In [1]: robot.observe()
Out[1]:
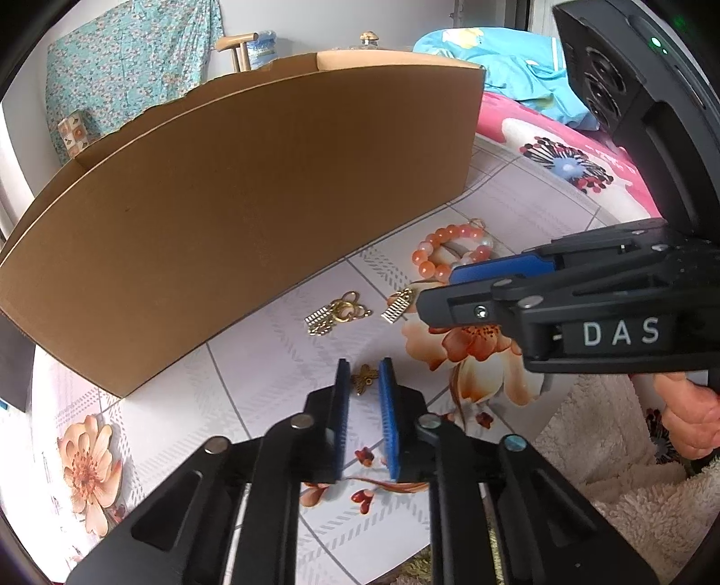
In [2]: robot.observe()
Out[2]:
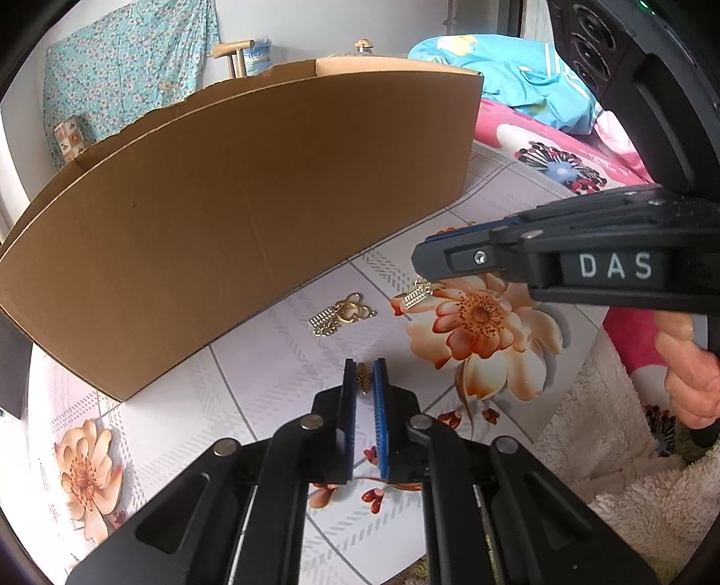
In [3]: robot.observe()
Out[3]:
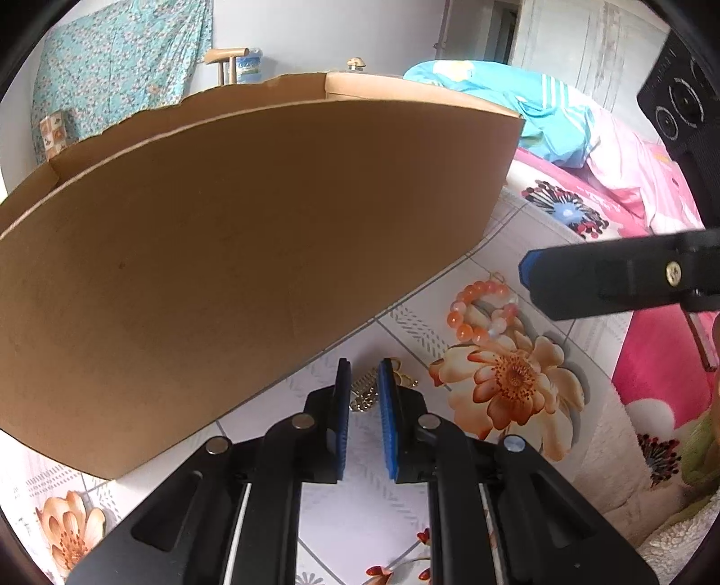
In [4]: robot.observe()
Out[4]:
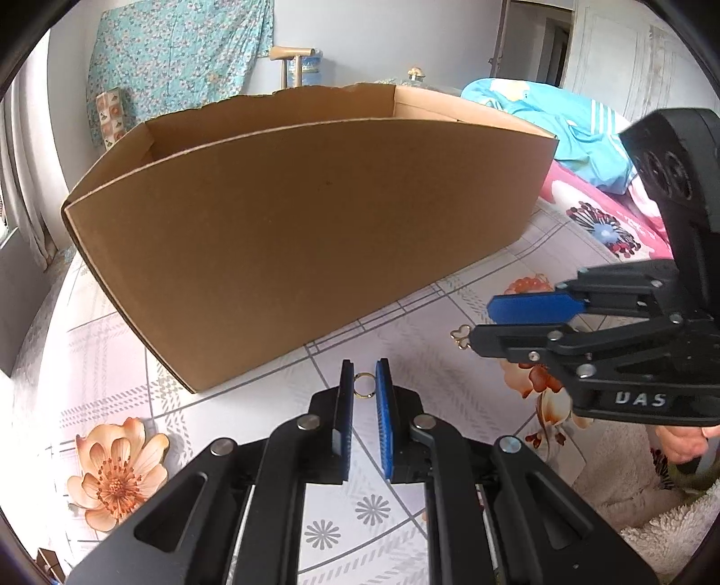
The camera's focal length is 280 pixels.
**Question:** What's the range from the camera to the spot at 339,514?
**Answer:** 94 mm.

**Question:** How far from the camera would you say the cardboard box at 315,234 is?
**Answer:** 98 mm.

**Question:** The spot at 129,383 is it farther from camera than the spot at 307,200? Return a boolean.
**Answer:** True

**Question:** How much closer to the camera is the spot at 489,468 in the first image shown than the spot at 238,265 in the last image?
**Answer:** 21 mm.

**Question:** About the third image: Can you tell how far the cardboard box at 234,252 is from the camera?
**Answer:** 61 mm.

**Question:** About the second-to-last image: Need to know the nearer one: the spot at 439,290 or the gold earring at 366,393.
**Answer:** The gold earring at 366,393.

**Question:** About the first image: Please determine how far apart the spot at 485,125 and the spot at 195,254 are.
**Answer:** 366 mm.

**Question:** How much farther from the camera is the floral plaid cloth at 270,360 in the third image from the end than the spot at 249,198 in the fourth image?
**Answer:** 65 mm.

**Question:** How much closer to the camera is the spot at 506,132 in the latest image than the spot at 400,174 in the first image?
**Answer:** 37 mm.

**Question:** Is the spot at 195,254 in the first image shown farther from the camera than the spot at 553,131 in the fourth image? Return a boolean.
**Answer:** False

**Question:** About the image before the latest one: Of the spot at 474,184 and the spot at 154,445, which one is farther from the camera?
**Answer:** The spot at 474,184.

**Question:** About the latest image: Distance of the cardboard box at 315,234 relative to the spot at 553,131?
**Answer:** 697 mm.

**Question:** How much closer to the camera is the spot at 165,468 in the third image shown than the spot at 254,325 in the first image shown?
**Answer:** 62 mm.

